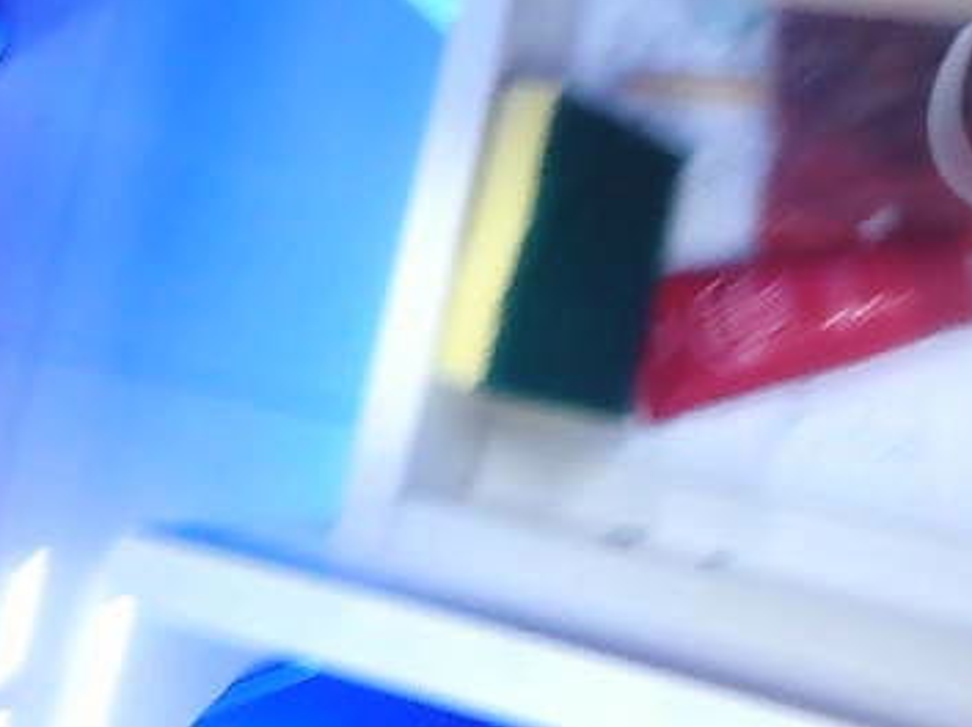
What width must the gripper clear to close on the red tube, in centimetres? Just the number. 3.8
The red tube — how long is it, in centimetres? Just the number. 11.2
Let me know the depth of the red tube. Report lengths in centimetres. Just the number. 42.6
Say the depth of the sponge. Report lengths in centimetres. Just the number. 40.5
